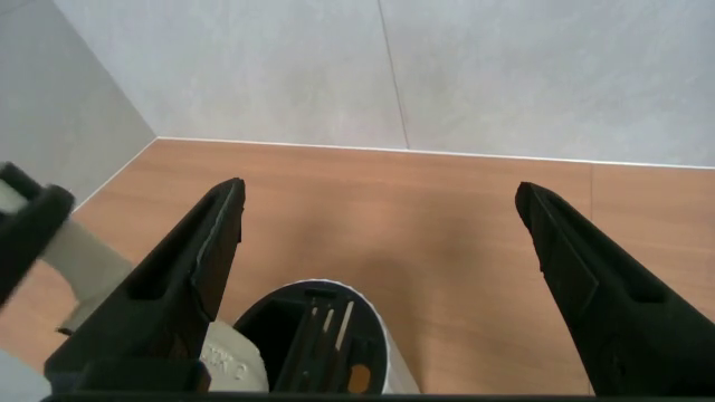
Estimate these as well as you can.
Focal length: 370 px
<question>Between the spot at pixel (39, 59) and the spot at pixel (399, 42), which is at greater depth?</question>
<answer>The spot at pixel (39, 59).</answer>
<question>Estimate the camera's range to the spot at pixel (228, 306).</question>
<answer>589mm.</answer>
<question>What distance is the spot at pixel (468, 255) from the camera at?</question>
<answer>551mm.</answer>
<question>Relative to the camera, is the spot at pixel (502, 58) nearer than the spot at pixel (257, 120)? (Y/N)</question>
<answer>Y.</answer>
<question>Is the separation between the spot at pixel (86, 35) and the camera under 380mm? (Y/N)</question>
<answer>N.</answer>
